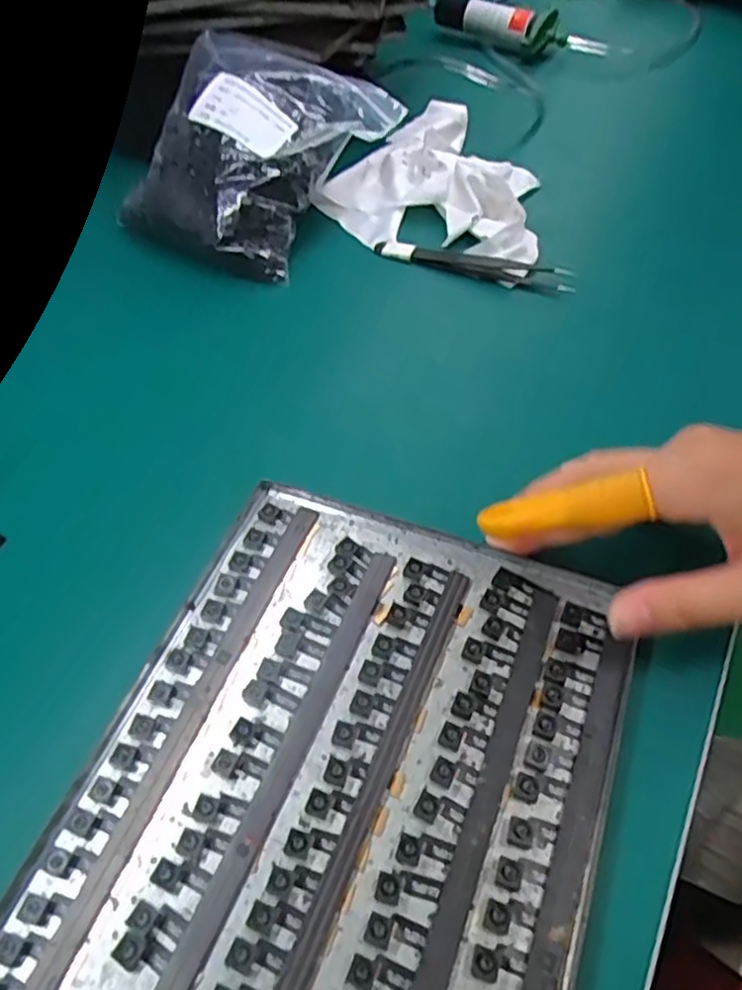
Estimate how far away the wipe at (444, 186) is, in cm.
46.8
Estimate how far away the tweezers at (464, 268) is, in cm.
41.9
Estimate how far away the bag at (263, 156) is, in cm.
44.1
